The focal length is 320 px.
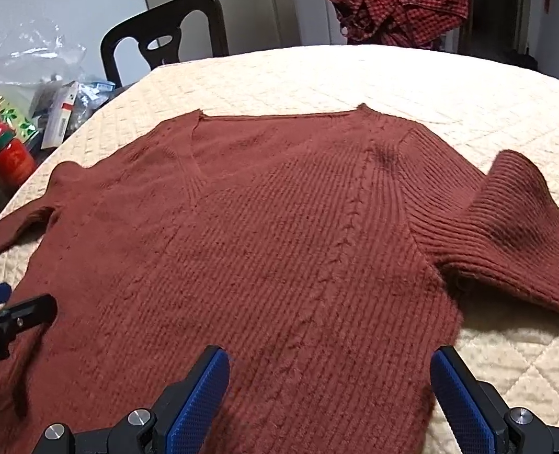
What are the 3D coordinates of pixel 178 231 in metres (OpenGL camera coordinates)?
(-0.069, -0.002, -0.212)

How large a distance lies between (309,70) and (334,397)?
42.6 cm

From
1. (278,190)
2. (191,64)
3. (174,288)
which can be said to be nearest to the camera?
(174,288)

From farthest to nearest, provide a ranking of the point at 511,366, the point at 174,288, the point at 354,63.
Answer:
the point at 354,63
the point at 174,288
the point at 511,366

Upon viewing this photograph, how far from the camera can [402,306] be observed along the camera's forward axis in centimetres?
13.3

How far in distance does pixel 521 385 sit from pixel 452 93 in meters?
0.319

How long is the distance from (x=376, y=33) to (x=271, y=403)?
3.526 feet

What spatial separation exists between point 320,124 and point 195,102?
22.5 cm

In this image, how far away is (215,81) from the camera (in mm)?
471

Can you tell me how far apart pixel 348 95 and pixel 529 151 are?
0.198m

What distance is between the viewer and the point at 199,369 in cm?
9.6

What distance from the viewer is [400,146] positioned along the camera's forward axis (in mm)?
221

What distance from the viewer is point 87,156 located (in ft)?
1.297

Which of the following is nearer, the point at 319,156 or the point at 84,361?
the point at 84,361

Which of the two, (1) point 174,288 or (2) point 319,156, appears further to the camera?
(2) point 319,156

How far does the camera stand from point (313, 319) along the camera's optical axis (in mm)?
141

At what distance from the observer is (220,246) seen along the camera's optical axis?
191 mm

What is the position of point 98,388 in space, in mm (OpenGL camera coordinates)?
(-102, -81, -137)

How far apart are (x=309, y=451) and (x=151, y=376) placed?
0.084 m

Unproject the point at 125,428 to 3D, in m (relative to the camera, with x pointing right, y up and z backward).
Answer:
(-0.042, -0.049, -0.064)

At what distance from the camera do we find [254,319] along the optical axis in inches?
5.85

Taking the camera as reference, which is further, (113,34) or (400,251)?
(113,34)

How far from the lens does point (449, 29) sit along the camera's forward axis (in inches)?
30.44
